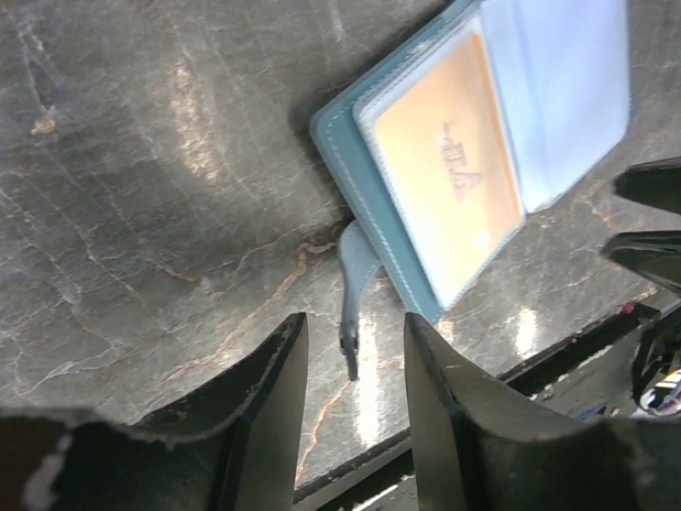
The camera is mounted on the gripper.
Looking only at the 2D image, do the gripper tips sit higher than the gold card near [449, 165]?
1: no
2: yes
1
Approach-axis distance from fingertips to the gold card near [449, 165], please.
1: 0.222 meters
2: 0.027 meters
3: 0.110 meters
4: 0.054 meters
4
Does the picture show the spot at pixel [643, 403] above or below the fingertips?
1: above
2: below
2
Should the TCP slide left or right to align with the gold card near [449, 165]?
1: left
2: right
2
